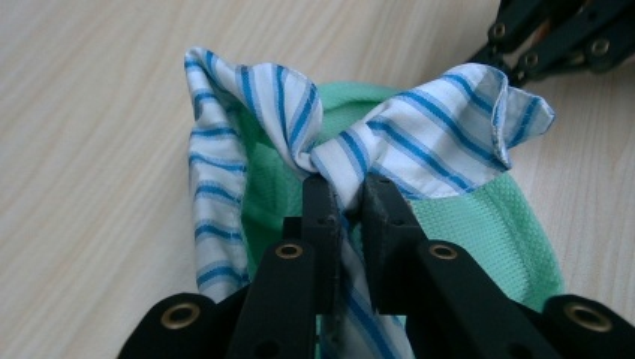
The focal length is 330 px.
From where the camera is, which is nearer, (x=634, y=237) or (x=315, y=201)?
(x=315, y=201)

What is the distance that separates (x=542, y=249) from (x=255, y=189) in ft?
0.47

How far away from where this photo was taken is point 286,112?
0.10 m

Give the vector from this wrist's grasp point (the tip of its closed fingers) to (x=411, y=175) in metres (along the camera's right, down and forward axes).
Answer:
(0.024, -0.008, 0.004)

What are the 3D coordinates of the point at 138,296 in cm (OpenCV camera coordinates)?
(-8.7, 5.8, 15.8)

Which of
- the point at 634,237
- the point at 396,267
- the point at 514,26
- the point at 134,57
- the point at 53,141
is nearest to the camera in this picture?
the point at 396,267

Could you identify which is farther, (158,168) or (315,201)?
(158,168)

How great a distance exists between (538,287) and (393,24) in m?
0.18

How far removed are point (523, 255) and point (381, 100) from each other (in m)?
0.11

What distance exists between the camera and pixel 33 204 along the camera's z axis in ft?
0.58

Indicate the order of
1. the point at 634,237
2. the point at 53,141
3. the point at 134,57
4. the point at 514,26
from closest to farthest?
the point at 514,26
the point at 634,237
the point at 53,141
the point at 134,57

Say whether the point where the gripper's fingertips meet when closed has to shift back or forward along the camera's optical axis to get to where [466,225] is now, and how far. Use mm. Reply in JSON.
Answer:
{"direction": "forward", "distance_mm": 49}

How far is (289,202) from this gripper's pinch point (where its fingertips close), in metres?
0.06

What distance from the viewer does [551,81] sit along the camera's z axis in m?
0.20

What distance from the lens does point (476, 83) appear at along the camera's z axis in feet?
0.40

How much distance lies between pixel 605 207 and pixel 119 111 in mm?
284

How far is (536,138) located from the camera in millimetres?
188

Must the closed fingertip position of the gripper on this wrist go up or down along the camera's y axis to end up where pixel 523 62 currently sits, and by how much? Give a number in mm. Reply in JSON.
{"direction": "up", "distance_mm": 58}

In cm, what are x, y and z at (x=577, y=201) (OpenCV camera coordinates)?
(14.2, 1.2, 17.4)

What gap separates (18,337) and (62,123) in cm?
11.8

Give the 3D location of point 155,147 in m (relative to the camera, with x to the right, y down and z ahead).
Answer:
(-0.094, -0.018, 0.189)

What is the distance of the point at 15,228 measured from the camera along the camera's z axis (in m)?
0.17

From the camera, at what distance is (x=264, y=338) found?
4.9 centimetres

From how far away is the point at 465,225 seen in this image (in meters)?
0.16

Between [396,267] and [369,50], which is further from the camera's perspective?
[369,50]

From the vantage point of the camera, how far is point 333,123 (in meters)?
0.18
